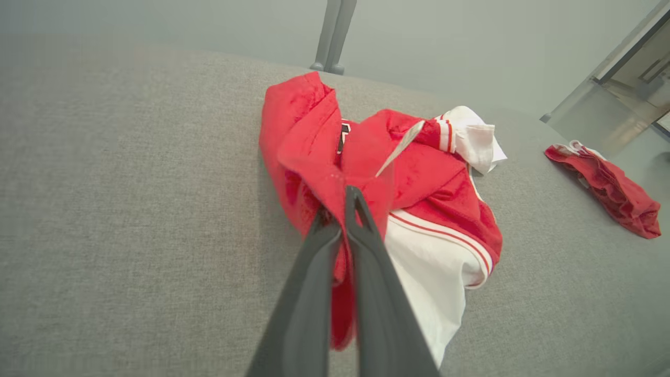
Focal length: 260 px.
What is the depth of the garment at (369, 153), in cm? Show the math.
Physical size: about 25.1 cm
Opposite edges: (292, 78), (491, 270)
Size in pixels = sqrt((491 - 292)^2 + (270 - 78)^2) = 277 px
Distance = focal length * physical size / size in pixels = 260 * 25.1 / 277 = 23.6 cm
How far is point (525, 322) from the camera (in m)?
0.228
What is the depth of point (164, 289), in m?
0.163
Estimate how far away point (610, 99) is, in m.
3.193
